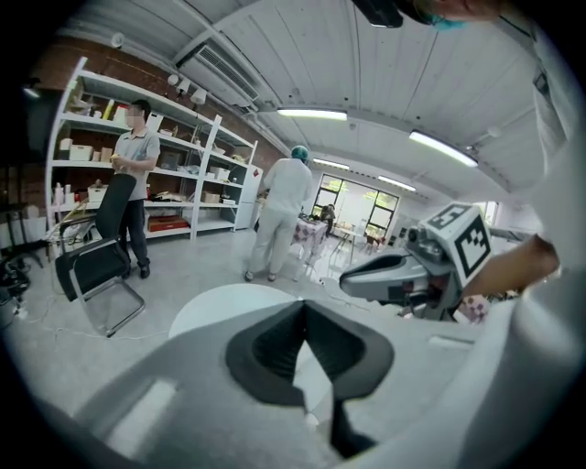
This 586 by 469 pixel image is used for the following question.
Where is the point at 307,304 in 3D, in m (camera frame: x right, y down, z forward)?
(0.007, 0.054, 0.095)

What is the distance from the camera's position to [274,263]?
1.811 metres

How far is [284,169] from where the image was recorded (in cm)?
147.5

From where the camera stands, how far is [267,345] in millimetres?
61

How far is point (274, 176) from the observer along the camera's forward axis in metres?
1.539

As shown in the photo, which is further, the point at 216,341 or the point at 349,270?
the point at 349,270

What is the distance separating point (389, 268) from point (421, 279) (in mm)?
40

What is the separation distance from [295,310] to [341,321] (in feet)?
0.116

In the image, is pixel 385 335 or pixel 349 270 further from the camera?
pixel 349 270

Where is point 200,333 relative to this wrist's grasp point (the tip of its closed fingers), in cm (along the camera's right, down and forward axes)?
(-5.8, -0.1, -5.7)

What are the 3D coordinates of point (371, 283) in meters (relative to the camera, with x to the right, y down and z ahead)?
(0.086, 0.060, 0.144)

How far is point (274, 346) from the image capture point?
2.58 inches

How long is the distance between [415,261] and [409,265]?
0.012 m

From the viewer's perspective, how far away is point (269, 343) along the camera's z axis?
0.063 metres

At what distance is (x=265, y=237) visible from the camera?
1664mm

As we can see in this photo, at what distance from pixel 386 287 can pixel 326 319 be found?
0.347 ft

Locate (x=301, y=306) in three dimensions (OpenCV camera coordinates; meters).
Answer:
(0.003, 0.055, 0.096)

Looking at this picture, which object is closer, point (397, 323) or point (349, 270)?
point (397, 323)

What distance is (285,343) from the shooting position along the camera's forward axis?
75 mm

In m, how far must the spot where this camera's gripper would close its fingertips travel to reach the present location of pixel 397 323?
0.071

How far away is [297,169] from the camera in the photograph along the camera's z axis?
58.59 inches

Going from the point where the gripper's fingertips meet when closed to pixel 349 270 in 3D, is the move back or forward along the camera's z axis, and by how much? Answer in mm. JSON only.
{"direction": "forward", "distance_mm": 67}

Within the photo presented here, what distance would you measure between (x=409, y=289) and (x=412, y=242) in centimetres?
7.2

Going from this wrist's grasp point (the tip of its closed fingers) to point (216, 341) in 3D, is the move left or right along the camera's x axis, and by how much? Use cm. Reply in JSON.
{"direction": "left", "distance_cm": 4.6}

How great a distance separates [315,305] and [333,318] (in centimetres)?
2.3
